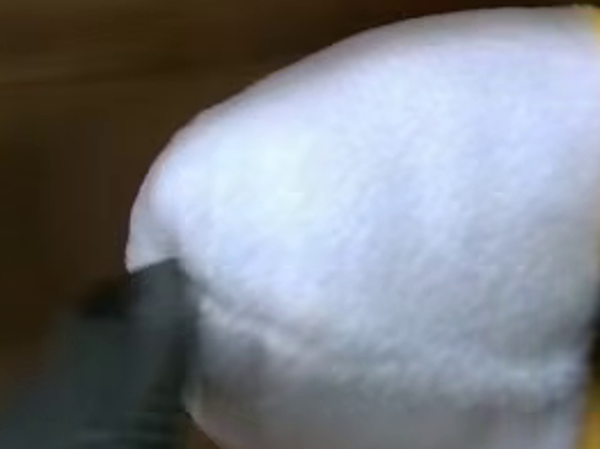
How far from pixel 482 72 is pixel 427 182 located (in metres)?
0.014

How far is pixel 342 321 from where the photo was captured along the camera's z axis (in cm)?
8.4

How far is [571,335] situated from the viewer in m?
0.088

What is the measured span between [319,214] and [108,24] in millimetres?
52

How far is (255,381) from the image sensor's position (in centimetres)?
8.8

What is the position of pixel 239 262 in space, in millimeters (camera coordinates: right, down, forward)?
(-6, 4, 86)

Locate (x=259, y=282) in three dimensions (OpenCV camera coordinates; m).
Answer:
(-0.004, 0.006, 0.085)

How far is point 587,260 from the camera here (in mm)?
88

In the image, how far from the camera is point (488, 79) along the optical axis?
3.55 inches

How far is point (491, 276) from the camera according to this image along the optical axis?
8.5 cm

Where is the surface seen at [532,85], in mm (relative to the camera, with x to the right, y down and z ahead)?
(23, -14, 90)

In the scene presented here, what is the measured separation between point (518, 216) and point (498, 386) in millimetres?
17

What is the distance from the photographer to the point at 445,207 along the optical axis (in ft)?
0.278

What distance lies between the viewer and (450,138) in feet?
0.286

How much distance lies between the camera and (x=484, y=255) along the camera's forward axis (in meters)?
0.084

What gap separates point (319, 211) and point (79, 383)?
0.089 feet
